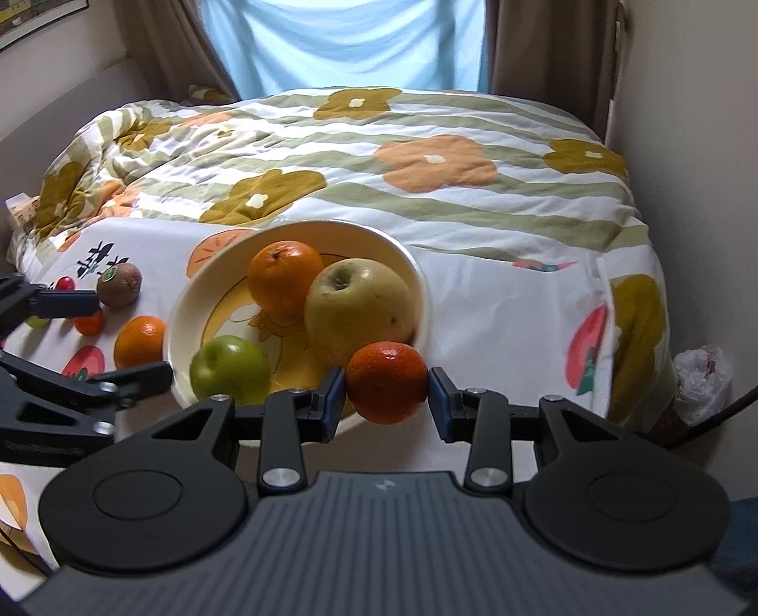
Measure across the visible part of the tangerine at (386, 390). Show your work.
True span ≈ 3.4 cm
Endpoints: (386, 341), (386, 425)
Span in the image = 425 - 341 = 84 px
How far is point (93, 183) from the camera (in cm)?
82.3
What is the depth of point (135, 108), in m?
1.049
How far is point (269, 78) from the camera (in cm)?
141.1
